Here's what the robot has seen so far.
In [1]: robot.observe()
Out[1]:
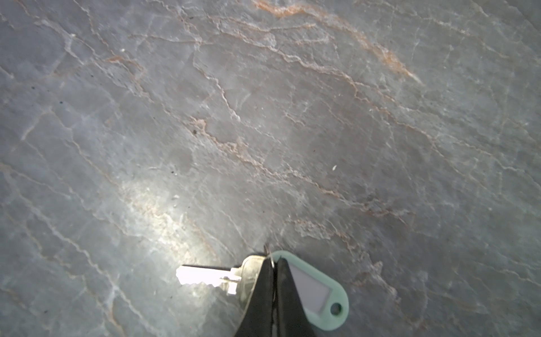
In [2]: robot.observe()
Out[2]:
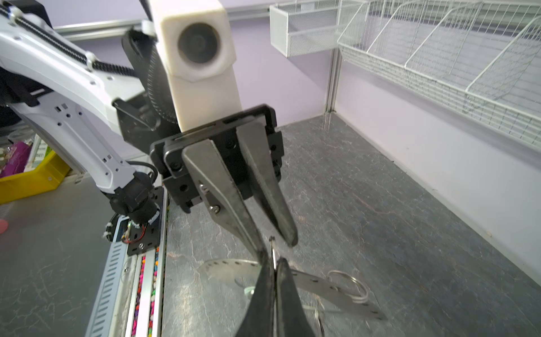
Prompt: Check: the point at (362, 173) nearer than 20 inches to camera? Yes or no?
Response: No.

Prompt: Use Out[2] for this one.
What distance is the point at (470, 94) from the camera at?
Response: It's 11.3 inches away.

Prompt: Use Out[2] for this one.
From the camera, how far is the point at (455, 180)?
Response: I'd estimate 19.4 inches.

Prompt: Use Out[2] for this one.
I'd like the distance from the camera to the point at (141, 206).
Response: Its depth is about 18.8 inches.

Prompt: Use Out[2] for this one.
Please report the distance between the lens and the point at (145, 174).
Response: I'd say 18.2 inches.

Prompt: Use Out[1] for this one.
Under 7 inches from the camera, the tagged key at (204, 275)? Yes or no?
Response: Yes.

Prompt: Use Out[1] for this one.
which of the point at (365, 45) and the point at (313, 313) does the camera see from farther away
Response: Looks like the point at (365, 45).

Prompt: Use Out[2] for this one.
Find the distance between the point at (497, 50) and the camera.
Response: Close to 14.3 inches.

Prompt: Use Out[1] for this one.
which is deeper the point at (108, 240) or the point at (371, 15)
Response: That's the point at (371, 15).

